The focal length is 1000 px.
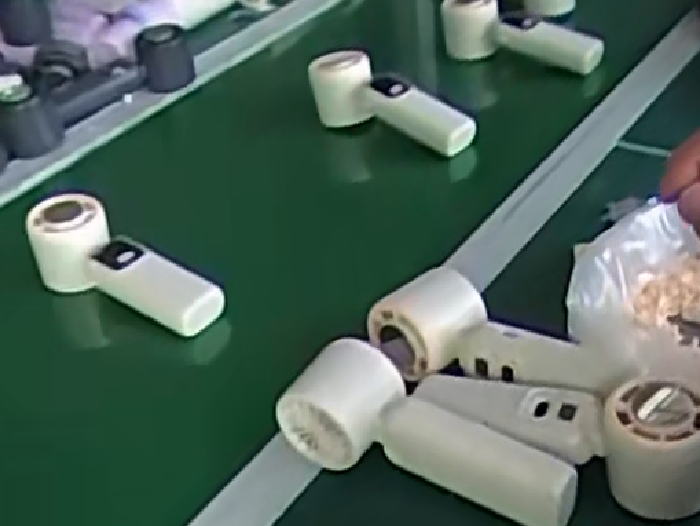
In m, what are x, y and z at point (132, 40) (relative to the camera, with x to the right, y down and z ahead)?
(-0.225, -0.230, 1.037)

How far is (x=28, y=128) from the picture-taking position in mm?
939

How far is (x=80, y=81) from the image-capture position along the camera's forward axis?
1002 millimetres

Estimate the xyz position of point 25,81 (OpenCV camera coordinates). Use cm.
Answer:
(-30.4, -16.9, 93.7)

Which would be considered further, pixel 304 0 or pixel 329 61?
pixel 304 0

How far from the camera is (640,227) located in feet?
2.128

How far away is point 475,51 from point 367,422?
56.5 centimetres

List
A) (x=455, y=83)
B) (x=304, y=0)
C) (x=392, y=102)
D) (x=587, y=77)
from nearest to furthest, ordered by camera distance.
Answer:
(x=392, y=102)
(x=587, y=77)
(x=455, y=83)
(x=304, y=0)

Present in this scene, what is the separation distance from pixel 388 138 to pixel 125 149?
260mm

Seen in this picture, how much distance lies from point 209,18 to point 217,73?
0.474 ft

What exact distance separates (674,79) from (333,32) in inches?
18.69

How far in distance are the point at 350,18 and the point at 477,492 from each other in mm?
878

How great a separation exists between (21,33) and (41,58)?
5.4cm

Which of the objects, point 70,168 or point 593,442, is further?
point 70,168

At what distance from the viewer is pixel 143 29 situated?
41.17 inches

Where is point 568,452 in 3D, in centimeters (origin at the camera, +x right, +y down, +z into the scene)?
(11.6, 10.0, 52.6)

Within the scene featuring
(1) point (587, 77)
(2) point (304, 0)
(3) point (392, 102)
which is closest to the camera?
(3) point (392, 102)

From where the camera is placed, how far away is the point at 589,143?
84.2 centimetres

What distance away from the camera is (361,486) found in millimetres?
546

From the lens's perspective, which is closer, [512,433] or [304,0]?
[512,433]

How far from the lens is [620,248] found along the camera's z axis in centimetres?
63.0

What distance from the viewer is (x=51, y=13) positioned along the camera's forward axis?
1.068 metres

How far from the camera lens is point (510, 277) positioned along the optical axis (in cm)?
71.6
